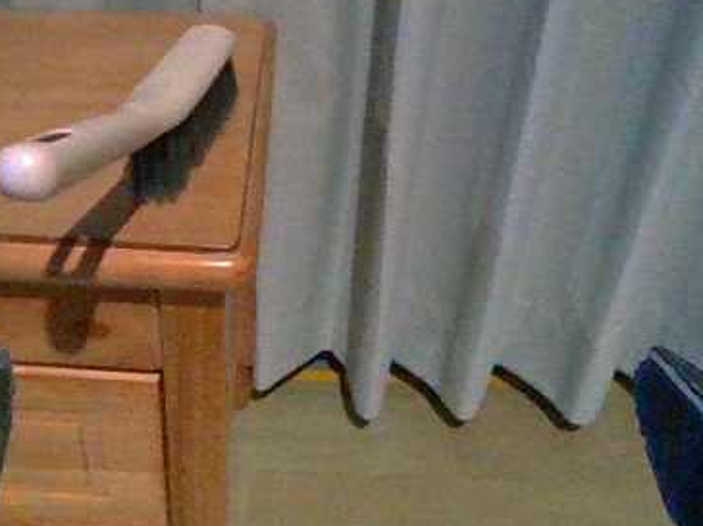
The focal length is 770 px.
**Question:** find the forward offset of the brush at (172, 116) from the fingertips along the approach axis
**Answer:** 31.6 cm

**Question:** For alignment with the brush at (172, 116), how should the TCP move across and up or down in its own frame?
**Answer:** Left by 5.5 cm / down by 10.2 cm

